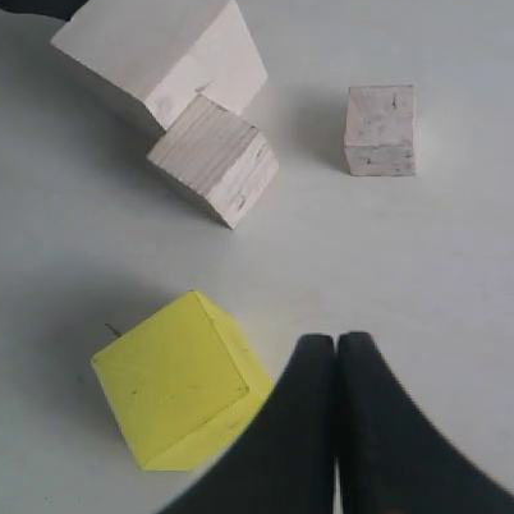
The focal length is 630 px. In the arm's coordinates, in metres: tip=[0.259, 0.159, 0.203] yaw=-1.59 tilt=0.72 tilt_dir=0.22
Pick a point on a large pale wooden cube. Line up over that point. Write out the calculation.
Large pale wooden cube: at (157, 38)
Going straight down, the gripper lands at: (408, 412)
Gap right in the picture ≈ -0.129 m
Gap up in the picture ≈ 0.196 m
Picture right, in the arm's axes = (cos(yaw), sin(yaw)) = (cos(-1.59), sin(-1.59)) = (-0.019, -1.000)
Picture up, in the arm's axes = (-sin(yaw), cos(yaw)) = (1.000, -0.019)
Move = gap right · picture right + gap up · picture up = -0.129 · (-0.019, -1.000) + 0.196 · (1.000, -0.019) = (0.198, 0.125) m
Target = tip + move = (0.259, 0.159) + (0.198, 0.125) = (0.457, 0.284) m
Length of the move = √(0.198² + 0.125²) = 0.234 m
Lined up already (within 0.02 m)? 0.234 ≥ 0.02, so no
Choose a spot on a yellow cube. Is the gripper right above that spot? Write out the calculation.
Yellow cube: at (183, 380)
Going straight down, the gripper lands at: (408, 412)
Gap right in the picture ≈ -0.100 m
Gap up in the picture ≈ 0.012 m
Picture right, in the arm's axes = (cos(yaw), sin(yaw)) = (cos(-1.59), sin(-1.59)) = (-0.019, -1.000)
Picture up, in the arm's axes = (-sin(yaw), cos(yaw)) = (1.000, -0.019)
Move = gap right · picture right + gap up · picture up = -0.100 · (-0.019, -1.000) + 0.012 · (1.000, -0.019) = (0.014, 0.100) m
Target = tip + move = (0.259, 0.159) + (0.014, 0.100) = (0.273, 0.259) m
Length of the move = √(0.014² + 0.100²) = 0.101 m
Lined up (within 0.02 m)? 0.101 ≥ 0.02, so no
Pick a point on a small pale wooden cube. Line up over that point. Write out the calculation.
Small pale wooden cube: at (379, 137)
Going straight down, the gripper lands at: (408, 412)
Gap right in the picture ≈ -0.010 m
Gap up in the picture ≈ 0.145 m
Picture right, in the arm's axes = (cos(yaw), sin(yaw)) = (cos(-1.59), sin(-1.59)) = (-0.019, -1.000)
Picture up, in the arm's axes = (-sin(yaw), cos(yaw)) = (1.000, -0.019)
Move = gap right · picture right + gap up · picture up = -0.010 · (-0.019, -1.000) + 0.145 · (1.000, -0.019) = (0.145, 0.007) m
Target = tip + move = (0.259, 0.159) + (0.145, 0.007) = (0.404, 0.166) m
Length of the move = √(0.145² + 0.007²) = 0.145 m
Lined up already (within 0.02 m)? 0.145 ≥ 0.02, so no
